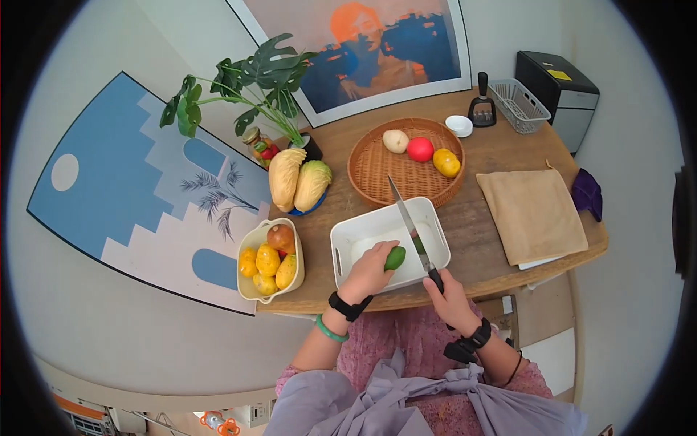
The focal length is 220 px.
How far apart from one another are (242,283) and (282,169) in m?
0.348

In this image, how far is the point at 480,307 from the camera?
3.020ft

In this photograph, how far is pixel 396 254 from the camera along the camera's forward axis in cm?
45.4

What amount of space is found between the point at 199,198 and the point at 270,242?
277mm

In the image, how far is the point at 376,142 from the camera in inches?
28.36

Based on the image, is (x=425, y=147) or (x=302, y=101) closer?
(x=425, y=147)

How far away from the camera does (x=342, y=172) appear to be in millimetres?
749

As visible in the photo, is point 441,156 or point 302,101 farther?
point 302,101

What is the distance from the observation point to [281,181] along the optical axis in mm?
607

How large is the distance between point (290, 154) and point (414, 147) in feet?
1.154

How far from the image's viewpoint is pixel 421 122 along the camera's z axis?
660 mm

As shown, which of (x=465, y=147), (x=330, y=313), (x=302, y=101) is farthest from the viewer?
(x=302, y=101)

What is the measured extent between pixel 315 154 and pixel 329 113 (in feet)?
0.778

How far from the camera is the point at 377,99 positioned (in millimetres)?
777

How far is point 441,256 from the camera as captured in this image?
1.656 feet

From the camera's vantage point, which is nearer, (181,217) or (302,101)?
(181,217)

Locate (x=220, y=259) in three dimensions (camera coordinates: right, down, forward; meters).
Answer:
(-0.373, 0.105, 0.563)

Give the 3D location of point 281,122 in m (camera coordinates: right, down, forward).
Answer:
(-0.214, -0.314, 0.624)

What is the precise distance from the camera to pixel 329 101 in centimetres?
80.2

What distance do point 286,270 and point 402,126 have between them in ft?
1.931

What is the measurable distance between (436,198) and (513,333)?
88.4 centimetres

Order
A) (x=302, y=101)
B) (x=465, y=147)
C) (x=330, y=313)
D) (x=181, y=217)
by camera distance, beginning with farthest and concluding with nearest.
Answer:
(x=302, y=101)
(x=465, y=147)
(x=181, y=217)
(x=330, y=313)

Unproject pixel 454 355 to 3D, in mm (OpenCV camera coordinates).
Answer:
(189, 237, 318)
